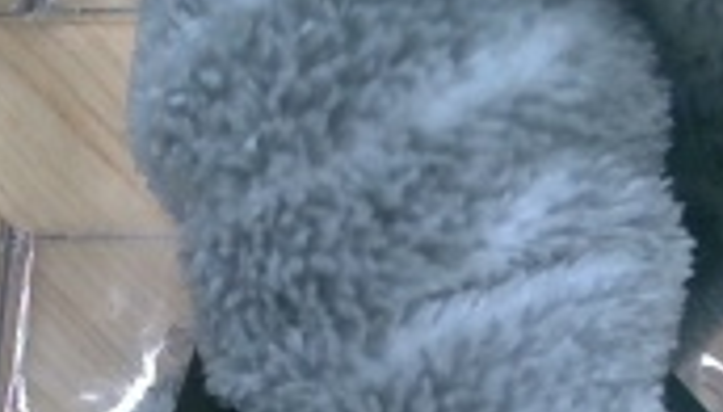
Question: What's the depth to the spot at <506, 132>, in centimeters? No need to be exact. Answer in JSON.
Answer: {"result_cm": 8}

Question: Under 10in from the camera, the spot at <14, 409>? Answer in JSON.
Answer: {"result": true}

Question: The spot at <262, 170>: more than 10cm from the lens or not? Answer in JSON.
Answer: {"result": false}

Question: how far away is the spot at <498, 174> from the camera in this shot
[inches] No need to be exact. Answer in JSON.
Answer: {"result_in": 3}

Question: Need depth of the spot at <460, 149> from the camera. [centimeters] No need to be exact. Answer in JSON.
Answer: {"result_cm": 7}

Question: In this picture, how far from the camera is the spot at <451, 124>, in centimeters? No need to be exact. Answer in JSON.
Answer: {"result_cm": 7}

